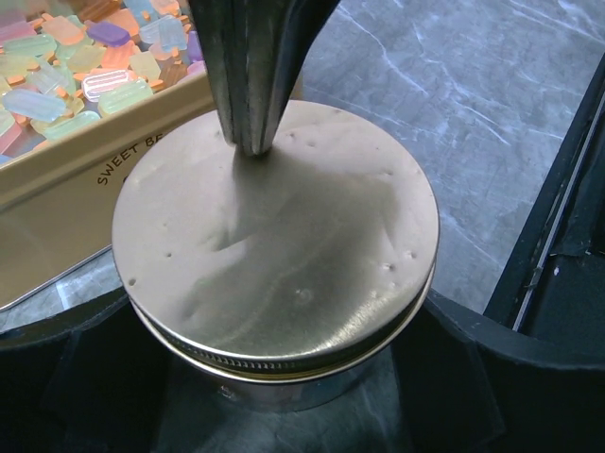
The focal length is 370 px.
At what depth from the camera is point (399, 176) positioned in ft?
0.317

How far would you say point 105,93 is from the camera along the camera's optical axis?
0.202 metres

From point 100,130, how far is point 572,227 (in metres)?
0.199

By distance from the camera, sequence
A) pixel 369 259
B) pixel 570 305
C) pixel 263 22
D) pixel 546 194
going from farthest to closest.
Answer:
pixel 546 194 → pixel 570 305 → pixel 369 259 → pixel 263 22

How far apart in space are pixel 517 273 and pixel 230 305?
135 mm

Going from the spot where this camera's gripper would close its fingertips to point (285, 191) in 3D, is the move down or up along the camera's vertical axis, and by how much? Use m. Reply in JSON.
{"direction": "up", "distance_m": 0.027}

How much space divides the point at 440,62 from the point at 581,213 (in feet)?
0.423

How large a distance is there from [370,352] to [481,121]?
179mm

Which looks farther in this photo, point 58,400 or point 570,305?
point 570,305

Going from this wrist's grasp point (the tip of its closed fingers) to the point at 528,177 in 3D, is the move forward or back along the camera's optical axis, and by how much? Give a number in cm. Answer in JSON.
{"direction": "forward", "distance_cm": 3.8}

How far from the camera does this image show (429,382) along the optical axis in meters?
0.095

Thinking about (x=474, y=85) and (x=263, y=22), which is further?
(x=474, y=85)

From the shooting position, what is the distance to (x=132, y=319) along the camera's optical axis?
0.320 ft

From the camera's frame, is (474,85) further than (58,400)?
Yes

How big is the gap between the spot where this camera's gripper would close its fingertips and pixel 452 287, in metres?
0.069

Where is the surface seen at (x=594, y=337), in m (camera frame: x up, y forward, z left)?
(-0.042, 0.141, -0.113)

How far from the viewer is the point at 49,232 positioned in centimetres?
13.6

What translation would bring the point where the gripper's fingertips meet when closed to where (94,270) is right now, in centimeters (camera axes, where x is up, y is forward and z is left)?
(0.0, 0.6, 8.2)

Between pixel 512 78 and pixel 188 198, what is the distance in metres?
0.231

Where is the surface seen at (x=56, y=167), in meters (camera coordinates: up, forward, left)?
(0.020, 0.120, 0.081)

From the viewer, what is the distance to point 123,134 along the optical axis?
129 millimetres

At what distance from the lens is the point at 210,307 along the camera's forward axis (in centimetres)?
7.6

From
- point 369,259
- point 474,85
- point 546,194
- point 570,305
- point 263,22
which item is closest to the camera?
point 263,22

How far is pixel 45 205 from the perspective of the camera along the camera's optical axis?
12.7 cm

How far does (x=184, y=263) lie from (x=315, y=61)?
198 mm

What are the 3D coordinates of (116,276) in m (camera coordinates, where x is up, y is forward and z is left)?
(-0.020, 0.154, 0.077)

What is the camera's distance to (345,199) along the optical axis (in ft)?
0.300
